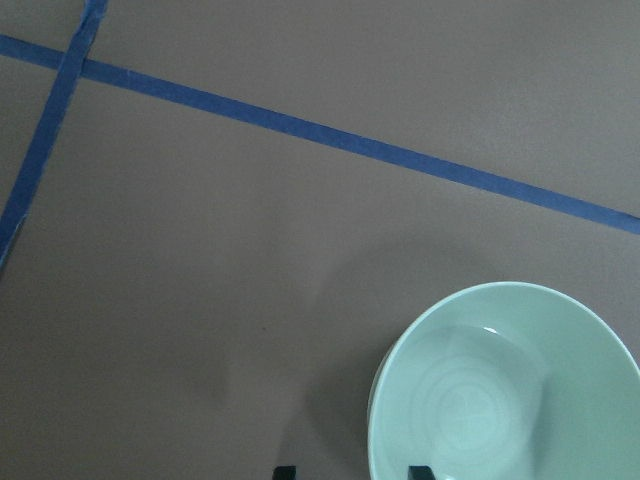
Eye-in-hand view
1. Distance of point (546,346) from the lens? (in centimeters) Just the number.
21.8
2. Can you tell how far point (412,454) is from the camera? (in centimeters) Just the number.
21.0
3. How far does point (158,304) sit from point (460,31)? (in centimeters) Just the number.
21.5
